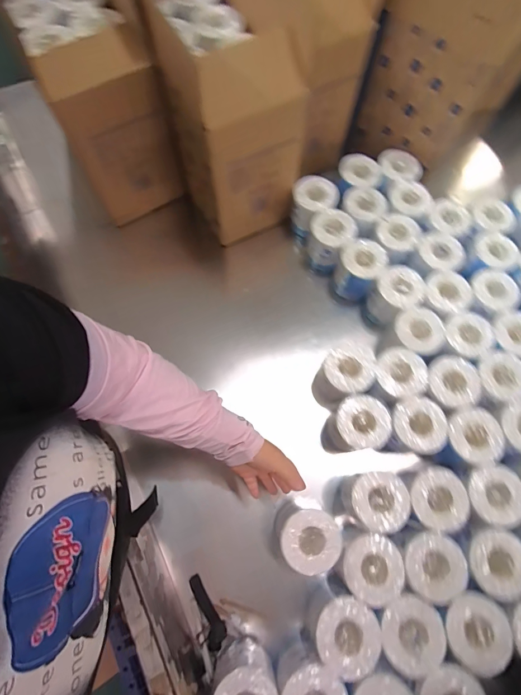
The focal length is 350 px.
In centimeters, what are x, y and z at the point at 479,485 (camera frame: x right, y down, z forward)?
(38.3, 24.1, 60.4)

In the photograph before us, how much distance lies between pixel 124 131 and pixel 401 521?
35.30 inches

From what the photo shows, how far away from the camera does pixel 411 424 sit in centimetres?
63.4

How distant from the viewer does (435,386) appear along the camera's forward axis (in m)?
0.655

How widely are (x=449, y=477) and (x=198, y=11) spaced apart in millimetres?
1002

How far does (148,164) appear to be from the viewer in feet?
2.603

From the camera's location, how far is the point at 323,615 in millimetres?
537

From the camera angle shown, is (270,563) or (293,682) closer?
(293,682)

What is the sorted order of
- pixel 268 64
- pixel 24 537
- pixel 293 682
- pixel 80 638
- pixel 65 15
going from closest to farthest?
pixel 24 537 → pixel 80 638 → pixel 293 682 → pixel 268 64 → pixel 65 15

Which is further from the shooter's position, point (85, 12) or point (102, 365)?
point (85, 12)

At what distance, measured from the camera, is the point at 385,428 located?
62.4 centimetres

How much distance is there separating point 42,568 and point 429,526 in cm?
57.6

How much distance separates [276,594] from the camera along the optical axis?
2.122 ft

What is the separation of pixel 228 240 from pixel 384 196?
1.279 feet

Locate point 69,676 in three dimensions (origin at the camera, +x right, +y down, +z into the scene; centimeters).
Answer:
(-12.7, 22.0, 23.1)

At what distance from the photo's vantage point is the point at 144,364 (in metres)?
0.385

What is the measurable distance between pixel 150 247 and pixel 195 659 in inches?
39.66

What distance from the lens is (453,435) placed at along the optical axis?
0.618 metres

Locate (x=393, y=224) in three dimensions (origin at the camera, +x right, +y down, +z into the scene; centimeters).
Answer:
(31.2, -28.9, 81.3)

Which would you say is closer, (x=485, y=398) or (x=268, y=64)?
(x=268, y=64)

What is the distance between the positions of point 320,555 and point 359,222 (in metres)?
0.681

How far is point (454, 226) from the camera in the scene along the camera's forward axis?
0.801 meters

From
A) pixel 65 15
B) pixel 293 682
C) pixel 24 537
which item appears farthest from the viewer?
pixel 65 15
